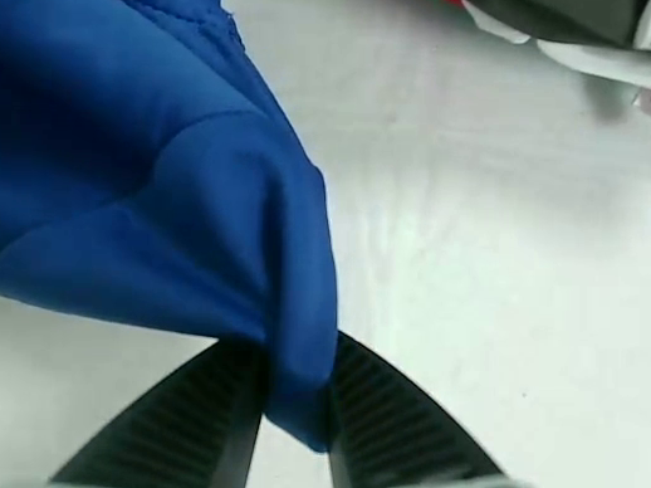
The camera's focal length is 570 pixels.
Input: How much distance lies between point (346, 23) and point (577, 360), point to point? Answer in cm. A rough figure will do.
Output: ~14 centimeters
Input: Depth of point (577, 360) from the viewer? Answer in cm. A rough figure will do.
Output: ~20 centimeters
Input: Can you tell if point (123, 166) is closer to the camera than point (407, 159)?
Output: Yes
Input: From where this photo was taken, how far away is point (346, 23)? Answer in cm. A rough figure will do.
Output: ~19 centimeters
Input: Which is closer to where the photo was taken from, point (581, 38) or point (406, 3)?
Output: Point (581, 38)
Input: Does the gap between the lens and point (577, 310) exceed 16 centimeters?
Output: Yes
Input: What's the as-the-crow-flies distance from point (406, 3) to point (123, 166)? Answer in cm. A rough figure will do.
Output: ~11 centimeters
